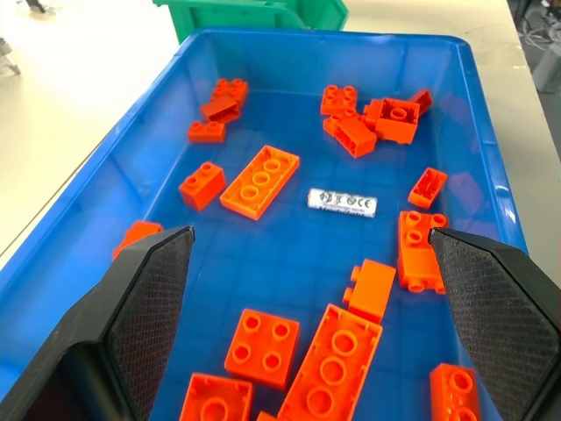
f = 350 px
Operator: dist the spot at column 519, row 347 to the spot at column 356, row 285 in centimetres?
Robot: The direct distance between the spot at column 519, row 347 and the spot at column 356, row 285 works out to 13 cm.
Operator: How far is the spot at column 334, row 365 from me, looking through this camera in centimetres?
Robot: The spot at column 334, row 365 appears at a camera distance of 16 cm.
Operator: Give the 3D distance separating the spot at column 334, row 365 and the spot at column 74, row 282. (Unit: centimetres)
Robot: Measured in 3D, the distance from the spot at column 334, row 365 to the spot at column 74, row 282 is 14 cm.
Operator: How far is the spot at column 472, row 230 from where the picture was taken in centimetres?
Robot: The depth of the spot at column 472, row 230 is 18 cm.
Operator: Is the distance from the camera to the spot at column 519, row 347 greater than the distance to the spot at column 74, row 282? Write 1 for yes and 0 for no.
Robot: 0
